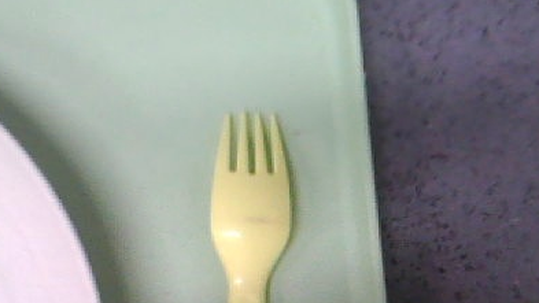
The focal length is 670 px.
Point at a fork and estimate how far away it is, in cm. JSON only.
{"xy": [250, 221], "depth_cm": 21.6}
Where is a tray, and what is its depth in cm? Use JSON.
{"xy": [110, 40], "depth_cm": 23.1}
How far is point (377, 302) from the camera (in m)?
0.214
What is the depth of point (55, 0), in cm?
23.2
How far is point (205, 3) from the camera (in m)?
0.235
